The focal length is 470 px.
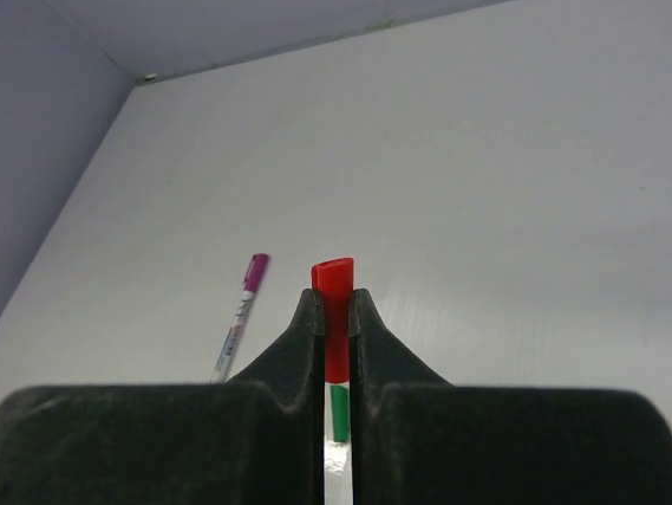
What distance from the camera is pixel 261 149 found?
56.1cm

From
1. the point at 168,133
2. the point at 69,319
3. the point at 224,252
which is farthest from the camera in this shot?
the point at 168,133

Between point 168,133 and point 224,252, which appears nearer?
point 224,252

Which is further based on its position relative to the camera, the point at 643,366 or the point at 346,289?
the point at 643,366

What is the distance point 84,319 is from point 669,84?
25.24 inches

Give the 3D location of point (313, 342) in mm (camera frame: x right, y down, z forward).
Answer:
(-5, 19, 98)

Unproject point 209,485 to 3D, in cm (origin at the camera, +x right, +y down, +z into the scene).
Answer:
(-0.8, 1.5, 3.1)

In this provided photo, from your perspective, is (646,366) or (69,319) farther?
(69,319)

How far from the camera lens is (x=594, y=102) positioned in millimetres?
380

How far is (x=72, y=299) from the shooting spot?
1.947ft

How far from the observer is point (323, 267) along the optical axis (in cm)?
13.9

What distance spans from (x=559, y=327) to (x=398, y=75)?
32.9cm

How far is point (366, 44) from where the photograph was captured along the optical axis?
568 mm

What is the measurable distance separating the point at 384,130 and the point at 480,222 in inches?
6.30

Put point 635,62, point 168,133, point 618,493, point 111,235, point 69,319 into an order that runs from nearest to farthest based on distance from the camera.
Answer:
point 618,493
point 635,62
point 69,319
point 111,235
point 168,133

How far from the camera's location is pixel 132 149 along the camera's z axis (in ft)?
2.341

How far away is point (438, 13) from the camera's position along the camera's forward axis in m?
0.557

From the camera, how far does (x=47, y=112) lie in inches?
28.88

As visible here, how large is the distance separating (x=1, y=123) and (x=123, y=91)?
8.60 inches

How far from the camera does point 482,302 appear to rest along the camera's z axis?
0.345m

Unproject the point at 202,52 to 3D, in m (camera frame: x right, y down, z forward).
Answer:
(-0.215, -0.321, 0.741)

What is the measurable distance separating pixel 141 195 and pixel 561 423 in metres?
0.673

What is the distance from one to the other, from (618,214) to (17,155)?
0.790m
